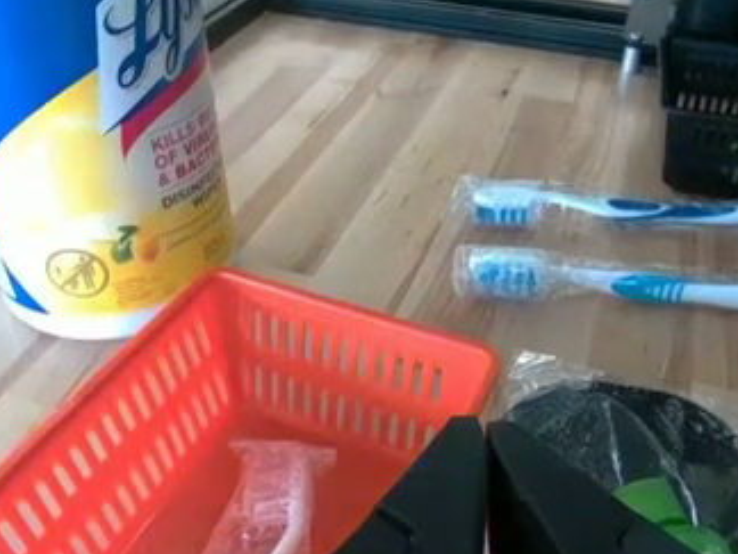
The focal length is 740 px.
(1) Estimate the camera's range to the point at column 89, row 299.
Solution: 12.1 inches
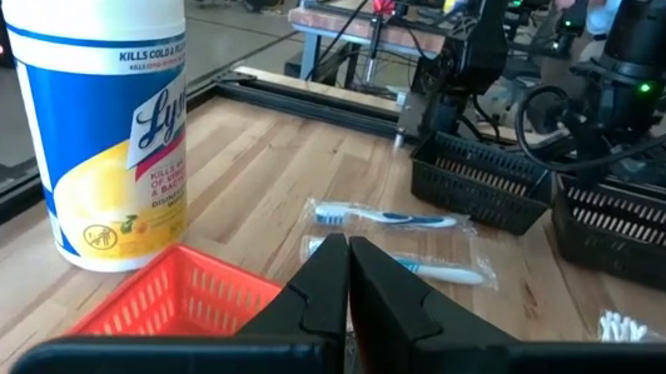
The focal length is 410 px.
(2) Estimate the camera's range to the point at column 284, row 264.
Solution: 14.0 inches
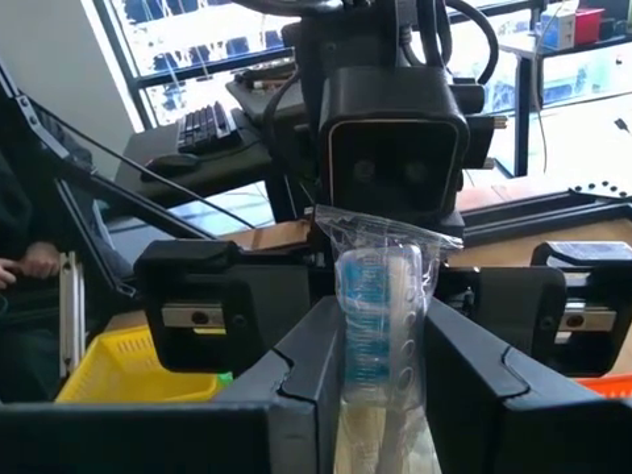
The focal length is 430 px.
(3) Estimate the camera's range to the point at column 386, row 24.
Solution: 6.9 inches
